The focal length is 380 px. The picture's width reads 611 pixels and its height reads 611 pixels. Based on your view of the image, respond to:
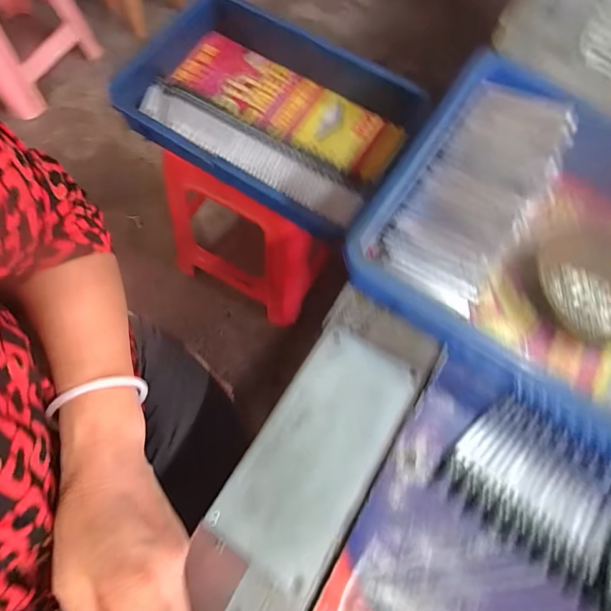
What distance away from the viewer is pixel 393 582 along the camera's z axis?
1.038 ft

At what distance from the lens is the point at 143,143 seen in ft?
3.673

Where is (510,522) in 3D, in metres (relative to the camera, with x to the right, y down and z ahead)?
(0.166, 0.177, 0.340)

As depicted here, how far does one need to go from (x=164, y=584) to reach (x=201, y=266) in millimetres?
777

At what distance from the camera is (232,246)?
1.107 m

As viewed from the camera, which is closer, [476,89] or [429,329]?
[429,329]

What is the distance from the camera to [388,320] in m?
0.374

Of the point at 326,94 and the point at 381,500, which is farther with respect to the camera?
the point at 326,94

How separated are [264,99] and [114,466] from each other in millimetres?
619

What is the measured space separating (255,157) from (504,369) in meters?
0.452

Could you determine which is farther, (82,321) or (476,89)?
(476,89)

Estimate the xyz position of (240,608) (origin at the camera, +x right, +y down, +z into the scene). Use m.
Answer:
(-0.052, 0.230, 0.298)

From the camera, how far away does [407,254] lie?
373 millimetres

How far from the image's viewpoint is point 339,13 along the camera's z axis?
1.345 metres

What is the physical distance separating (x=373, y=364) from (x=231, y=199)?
39.4 cm

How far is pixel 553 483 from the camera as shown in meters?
0.353

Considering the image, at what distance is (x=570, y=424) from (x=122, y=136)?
1.250m

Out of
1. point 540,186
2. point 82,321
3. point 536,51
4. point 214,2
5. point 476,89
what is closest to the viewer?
point 82,321

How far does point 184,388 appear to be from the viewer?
44.3 cm

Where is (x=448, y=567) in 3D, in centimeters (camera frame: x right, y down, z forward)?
(11.2, 20.8, 32.6)

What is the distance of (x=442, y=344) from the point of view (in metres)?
0.372

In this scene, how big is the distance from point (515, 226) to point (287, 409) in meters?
0.262

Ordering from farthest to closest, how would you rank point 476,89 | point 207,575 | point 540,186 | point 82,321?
point 476,89 > point 540,186 > point 207,575 > point 82,321
